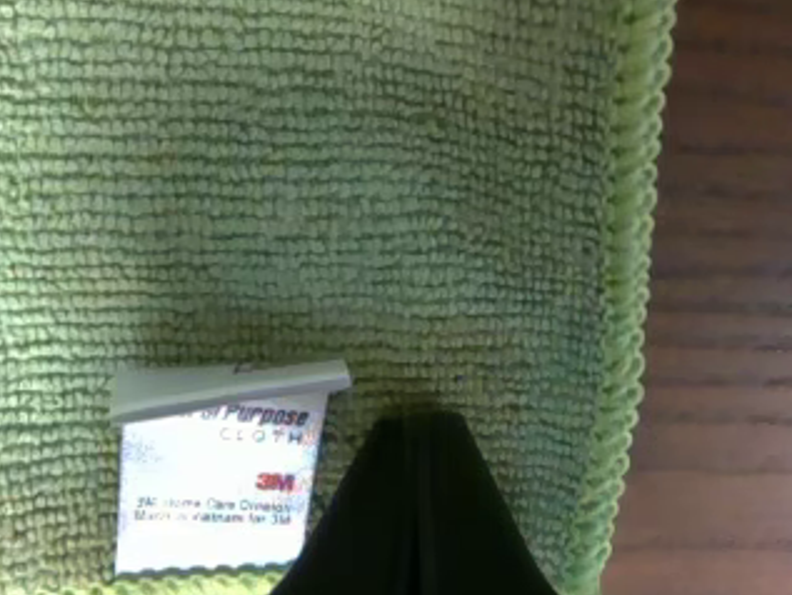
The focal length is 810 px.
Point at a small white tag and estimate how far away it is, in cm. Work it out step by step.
Location: (221, 463)
Edges: (121, 489), (310, 477)
Size in pixels = √((310 - 121)² + (489 - 477)²) = 189 px
True size ≈ 2.1 cm
Distance = focal length × true size / size in pixels = 810 × 2.1 / 189 = 9.0 cm
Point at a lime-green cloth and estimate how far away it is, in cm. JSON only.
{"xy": [143, 33], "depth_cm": 7.8}
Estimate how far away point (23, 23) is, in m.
0.08
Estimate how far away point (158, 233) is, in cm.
8.3
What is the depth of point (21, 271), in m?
0.08
